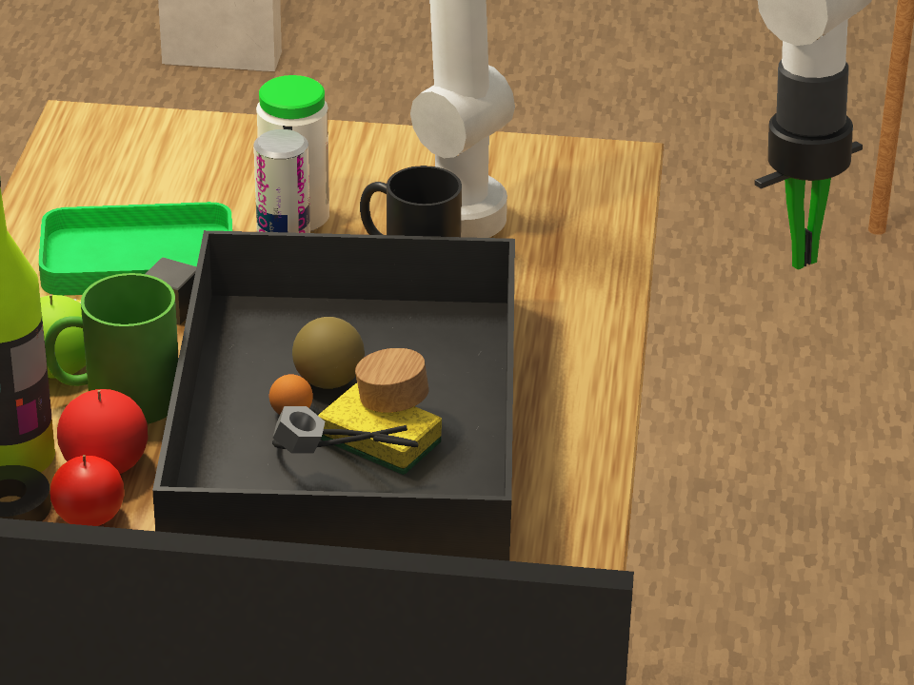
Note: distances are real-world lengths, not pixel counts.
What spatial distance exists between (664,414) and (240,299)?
51.03 inches

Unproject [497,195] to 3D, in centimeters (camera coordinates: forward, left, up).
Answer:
(258.2, -4.1, 15.0)

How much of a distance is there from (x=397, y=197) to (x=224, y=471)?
0.350m

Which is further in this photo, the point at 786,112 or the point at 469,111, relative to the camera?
the point at 469,111

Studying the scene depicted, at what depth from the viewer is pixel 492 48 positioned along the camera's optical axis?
454.0 centimetres

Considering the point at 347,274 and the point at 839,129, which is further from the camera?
the point at 347,274

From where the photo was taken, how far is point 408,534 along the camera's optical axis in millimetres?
2142

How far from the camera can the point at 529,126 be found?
432.2 cm

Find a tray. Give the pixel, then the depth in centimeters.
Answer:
[121, 240], 256.3 centimeters

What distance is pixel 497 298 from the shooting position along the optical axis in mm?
2478

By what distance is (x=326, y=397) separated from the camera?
2352 mm

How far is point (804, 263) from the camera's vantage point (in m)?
2.323

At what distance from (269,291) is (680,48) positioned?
2205mm

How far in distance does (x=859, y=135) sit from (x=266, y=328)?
209.0cm

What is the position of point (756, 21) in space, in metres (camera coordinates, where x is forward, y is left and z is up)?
(4.639, -0.547, 0.587)

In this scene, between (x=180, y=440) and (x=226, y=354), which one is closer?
(x=180, y=440)

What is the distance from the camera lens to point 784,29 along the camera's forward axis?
7.128ft

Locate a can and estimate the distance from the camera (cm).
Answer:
[282, 182], 246.8 cm

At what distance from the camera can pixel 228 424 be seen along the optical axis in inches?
91.16
